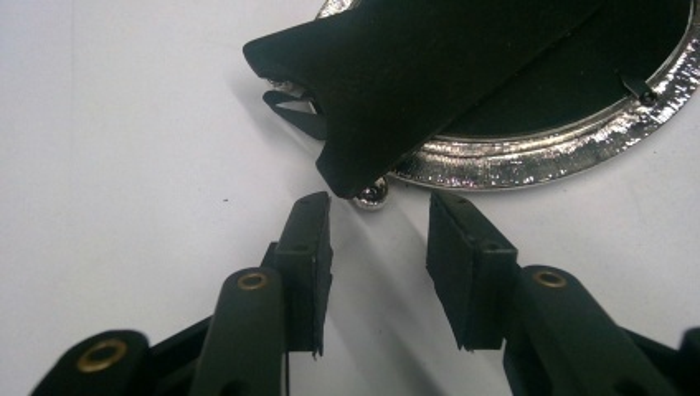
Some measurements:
Between the spot at (357, 332) and the spot at (294, 266), the nearer to the camera turns out to be the spot at (294, 266).
The camera depth at the spot at (340, 332) is ten centimetres.
The depth of the spot at (296, 70) is twelve centimetres.
The photo places the spot at (377, 228) at a depth of eleven centimetres.
The spot at (47, 292) sits eleven centimetres from the camera.
Measured from the camera, the spot at (418, 137) is eleven centimetres away.
